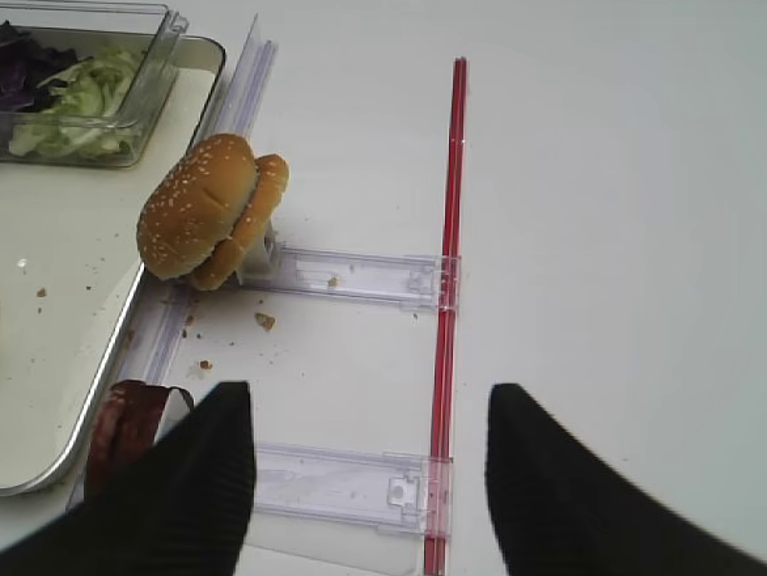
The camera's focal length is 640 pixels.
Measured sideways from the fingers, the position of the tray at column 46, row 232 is 0.214 meters left.
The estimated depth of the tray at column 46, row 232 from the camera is 0.428 meters.
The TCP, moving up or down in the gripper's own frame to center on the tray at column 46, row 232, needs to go 0.070 meters down.
